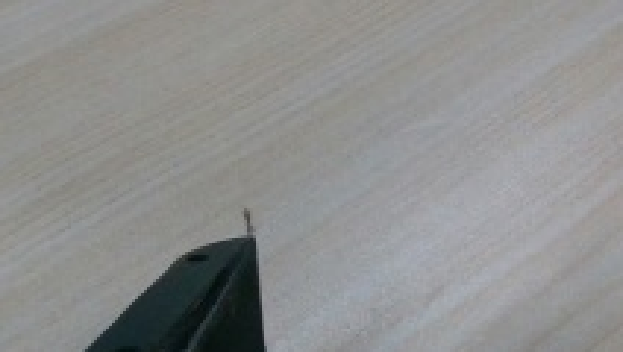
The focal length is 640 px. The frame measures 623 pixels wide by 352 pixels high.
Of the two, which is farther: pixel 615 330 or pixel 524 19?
pixel 524 19

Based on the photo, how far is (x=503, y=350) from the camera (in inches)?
4.69

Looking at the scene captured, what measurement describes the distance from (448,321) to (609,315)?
1.32 inches

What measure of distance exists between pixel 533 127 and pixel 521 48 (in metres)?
0.026

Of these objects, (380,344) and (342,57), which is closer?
(380,344)

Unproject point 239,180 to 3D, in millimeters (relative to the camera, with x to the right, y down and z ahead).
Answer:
(-15, 1, 148)

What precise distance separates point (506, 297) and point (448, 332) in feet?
0.048

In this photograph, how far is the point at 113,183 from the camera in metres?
0.151

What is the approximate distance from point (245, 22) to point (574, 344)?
0.378 ft

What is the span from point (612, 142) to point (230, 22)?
0.102m

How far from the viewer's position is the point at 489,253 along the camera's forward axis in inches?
5.17

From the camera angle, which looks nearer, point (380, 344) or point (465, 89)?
point (380, 344)

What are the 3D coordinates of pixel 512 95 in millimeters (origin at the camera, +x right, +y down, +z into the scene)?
(50, -20, 154)

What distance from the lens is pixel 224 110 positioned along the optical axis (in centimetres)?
15.9

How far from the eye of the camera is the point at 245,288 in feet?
0.301

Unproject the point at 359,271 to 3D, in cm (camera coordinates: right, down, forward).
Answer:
(1.0, 2.0, 13.2)

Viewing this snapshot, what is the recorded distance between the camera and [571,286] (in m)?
0.125

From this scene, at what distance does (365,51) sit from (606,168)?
0.067 meters

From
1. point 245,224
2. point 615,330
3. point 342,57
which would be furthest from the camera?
point 342,57

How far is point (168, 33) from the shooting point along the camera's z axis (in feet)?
0.574

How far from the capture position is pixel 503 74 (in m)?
0.158

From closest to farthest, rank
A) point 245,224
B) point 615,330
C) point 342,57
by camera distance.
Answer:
point 615,330, point 245,224, point 342,57

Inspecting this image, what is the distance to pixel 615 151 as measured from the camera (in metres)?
0.143
